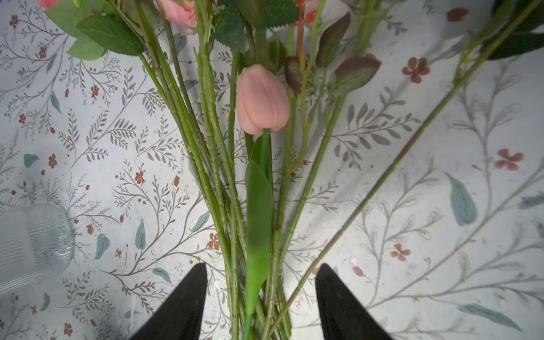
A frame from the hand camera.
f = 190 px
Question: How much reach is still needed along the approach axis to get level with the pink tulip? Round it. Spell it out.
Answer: six centimetres

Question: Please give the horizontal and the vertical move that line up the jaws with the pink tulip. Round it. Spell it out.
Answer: right by zero centimetres and up by seven centimetres

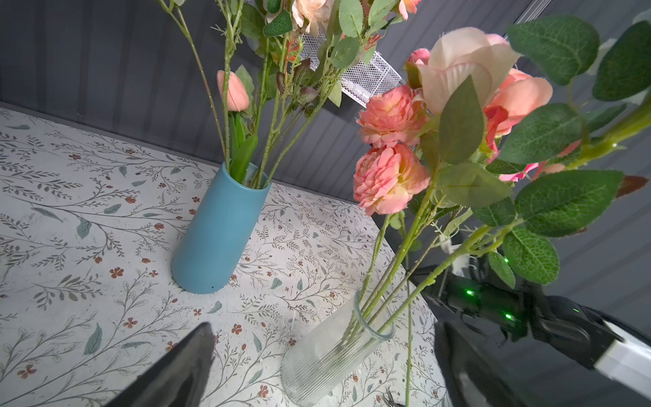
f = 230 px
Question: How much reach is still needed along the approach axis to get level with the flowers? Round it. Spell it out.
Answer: fourteen centimetres

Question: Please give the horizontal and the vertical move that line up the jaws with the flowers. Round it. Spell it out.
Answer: right by six centimetres and up by one centimetre

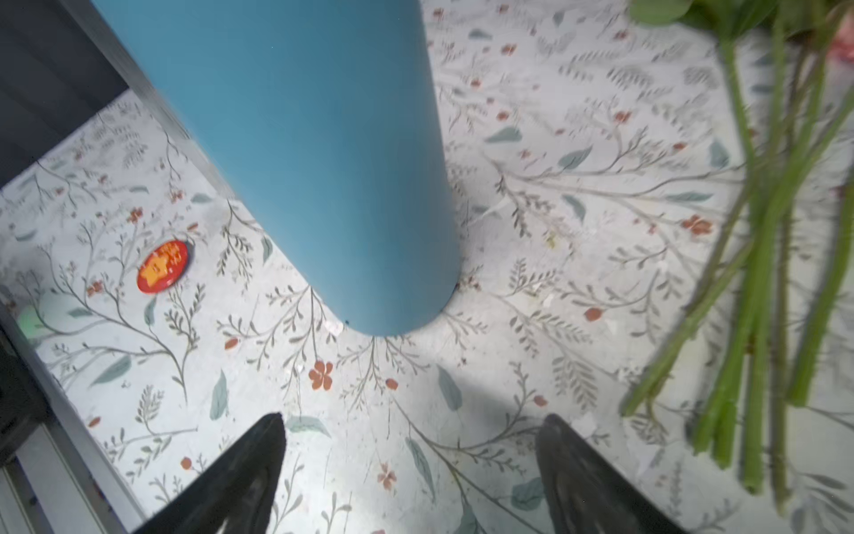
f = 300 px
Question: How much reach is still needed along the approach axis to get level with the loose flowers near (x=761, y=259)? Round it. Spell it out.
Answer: nine centimetres

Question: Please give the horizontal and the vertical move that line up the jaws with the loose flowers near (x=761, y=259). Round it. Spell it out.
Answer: right by twenty centimetres and up by one centimetre

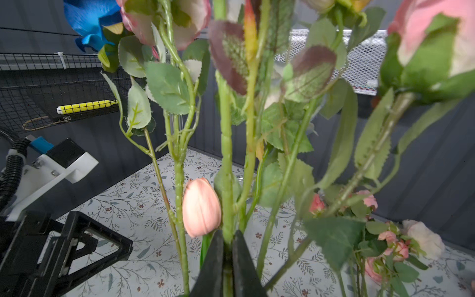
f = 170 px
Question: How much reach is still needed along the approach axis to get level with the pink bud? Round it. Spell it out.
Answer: four centimetres

